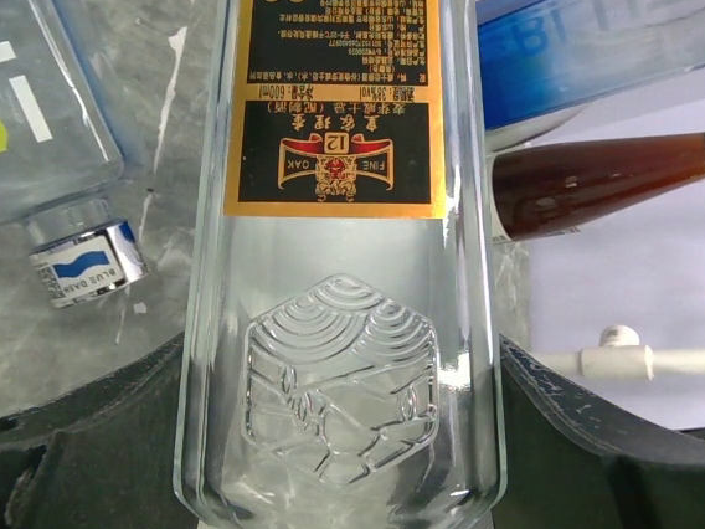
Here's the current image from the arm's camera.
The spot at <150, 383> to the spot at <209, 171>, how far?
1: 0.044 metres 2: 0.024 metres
1

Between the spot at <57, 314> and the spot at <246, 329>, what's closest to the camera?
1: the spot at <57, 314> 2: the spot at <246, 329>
2

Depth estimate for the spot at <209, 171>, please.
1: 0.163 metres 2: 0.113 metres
2

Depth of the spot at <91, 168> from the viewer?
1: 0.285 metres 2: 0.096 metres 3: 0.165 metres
3

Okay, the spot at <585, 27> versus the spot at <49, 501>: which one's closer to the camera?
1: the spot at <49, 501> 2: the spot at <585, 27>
1

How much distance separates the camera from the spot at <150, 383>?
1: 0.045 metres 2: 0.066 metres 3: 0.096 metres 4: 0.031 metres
3

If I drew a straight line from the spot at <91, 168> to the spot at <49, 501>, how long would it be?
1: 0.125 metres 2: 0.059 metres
1

